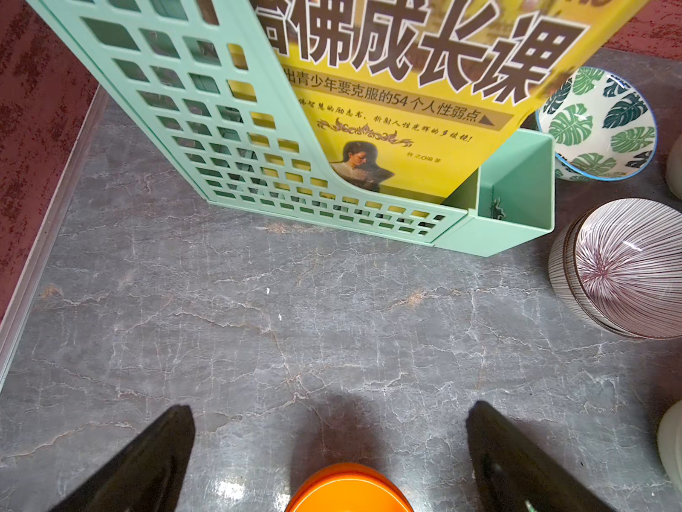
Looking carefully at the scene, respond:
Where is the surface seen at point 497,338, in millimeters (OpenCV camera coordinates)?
(162, 80, 305)

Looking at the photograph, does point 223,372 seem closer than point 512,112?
No

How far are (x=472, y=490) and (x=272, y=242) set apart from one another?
297mm

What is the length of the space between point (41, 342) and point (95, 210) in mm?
134

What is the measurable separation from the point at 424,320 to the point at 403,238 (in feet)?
0.271

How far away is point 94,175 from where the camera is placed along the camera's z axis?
0.313 metres

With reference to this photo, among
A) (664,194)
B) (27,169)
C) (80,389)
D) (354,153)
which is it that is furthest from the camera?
(664,194)

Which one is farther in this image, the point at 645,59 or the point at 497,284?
the point at 645,59

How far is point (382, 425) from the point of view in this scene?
0.281 metres

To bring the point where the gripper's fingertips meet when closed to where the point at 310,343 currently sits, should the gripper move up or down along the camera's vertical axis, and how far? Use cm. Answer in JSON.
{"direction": "down", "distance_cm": 3.3}

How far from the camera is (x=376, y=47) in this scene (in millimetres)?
132

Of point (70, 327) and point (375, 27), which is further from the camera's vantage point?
point (70, 327)

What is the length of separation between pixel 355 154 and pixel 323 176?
0.028 m

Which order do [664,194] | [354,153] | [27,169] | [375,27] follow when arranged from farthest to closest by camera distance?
[664,194] → [27,169] → [354,153] → [375,27]

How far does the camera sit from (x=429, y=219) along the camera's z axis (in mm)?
258

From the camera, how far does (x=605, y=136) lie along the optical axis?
0.337 m

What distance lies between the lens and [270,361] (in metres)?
0.286

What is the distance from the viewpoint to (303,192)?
257 mm

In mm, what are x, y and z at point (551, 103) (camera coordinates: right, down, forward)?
(241, -164, 339)

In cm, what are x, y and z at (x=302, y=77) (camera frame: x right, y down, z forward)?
(-2.1, -9.2, 15.6)

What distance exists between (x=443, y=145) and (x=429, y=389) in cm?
21.7

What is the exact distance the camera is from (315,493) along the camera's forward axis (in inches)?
8.43

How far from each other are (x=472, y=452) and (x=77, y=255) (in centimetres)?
38.4

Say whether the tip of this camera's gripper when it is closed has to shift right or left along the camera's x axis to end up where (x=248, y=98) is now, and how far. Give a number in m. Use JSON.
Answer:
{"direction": "left", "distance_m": 0.048}

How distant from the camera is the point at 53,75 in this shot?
326mm

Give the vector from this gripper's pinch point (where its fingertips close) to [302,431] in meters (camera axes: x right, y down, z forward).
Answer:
(-0.033, 0.107, 0.180)

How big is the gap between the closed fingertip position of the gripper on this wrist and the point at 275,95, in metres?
0.144
